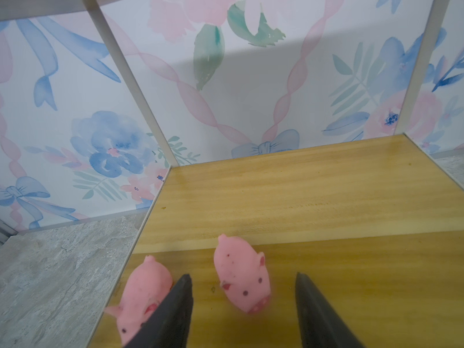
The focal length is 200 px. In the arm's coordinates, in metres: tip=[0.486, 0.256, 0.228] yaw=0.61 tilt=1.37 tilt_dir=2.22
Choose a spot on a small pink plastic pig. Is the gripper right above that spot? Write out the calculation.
Small pink plastic pig: at (240, 267)
Where the gripper would land: (255, 316)
Offset right in the picture ≈ -0.005 m
Offset up in the picture ≈ 0.019 m
Picture right, in the arm's axes = (cos(yaw), sin(yaw)) = (cos(0.61), sin(0.61)) = (0.820, 0.573)
Picture up, in the arm's axes = (-sin(yaw), cos(yaw)) = (-0.573, 0.820)
Move = offset right × picture right + offset up × picture up = -0.005 × (0.820, 0.573) + 0.019 × (-0.573, 0.820) = (-0.015, 0.013) m
Goal = tip + move = (0.486, 0.256) + (-0.015, 0.013) = (0.471, 0.269) m
Distance to move = √((-0.015)² + 0.013²) = 0.01985 m
Lined up (within 0.02 m)? 0.01985 < 0.02, so yes
